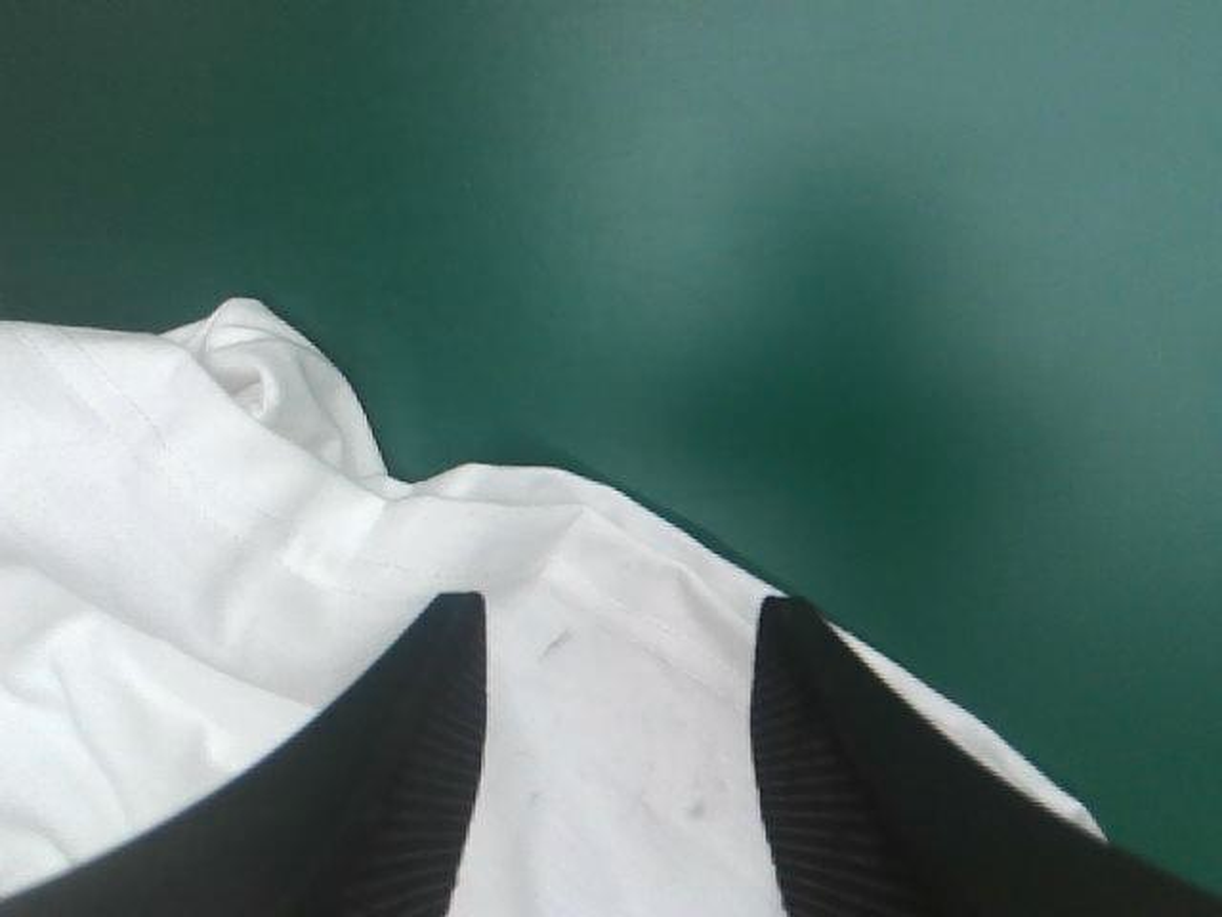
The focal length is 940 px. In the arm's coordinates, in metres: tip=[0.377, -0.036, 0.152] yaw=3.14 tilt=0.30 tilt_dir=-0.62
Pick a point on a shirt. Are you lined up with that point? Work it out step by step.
Shirt: pixel (191, 556)
Going straight down, the gripper lands at: (705, 503)
Error right in the picture: about -0.116 m
Error up in the picture: about -0.020 m
Picture right, in the arm's axes = (cos(yaw), sin(yaw)) = (cos(3.14), sin(3.14)) = (-1.000, 0.002)
Picture up, in the arm's axes = (-sin(yaw), cos(yaw)) = (-0.002, -1.000)
Move = error right * picture right + error up * picture up = -0.116 * (-1.000, 0.002) + (-0.020) * (-0.002, -1.000) = (0.116, 0.020) m
Goal = tip + move = (0.377, -0.036) + (0.116, 0.020) = (0.493, -0.016) m
Distance to move = sqrt(0.116^2 + 0.020^2) = 0.118 m
Lined up (within 0.02 m)? 0.118 >= 0.02, so no
